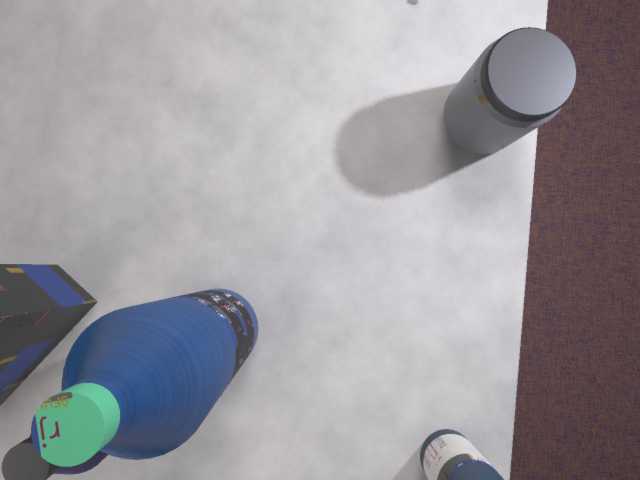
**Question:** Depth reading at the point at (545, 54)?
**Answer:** Approximately 15.8 inches.

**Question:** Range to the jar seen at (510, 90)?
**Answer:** Approximately 15.7 inches.

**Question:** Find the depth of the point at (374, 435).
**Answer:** Approximately 19.6 inches.

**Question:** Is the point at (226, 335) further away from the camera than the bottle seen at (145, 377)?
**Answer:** Yes.

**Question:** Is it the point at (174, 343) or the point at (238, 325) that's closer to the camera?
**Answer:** The point at (174, 343).

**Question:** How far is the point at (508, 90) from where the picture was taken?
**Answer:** Approximately 15.7 inches.

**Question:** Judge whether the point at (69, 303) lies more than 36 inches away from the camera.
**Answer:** No.

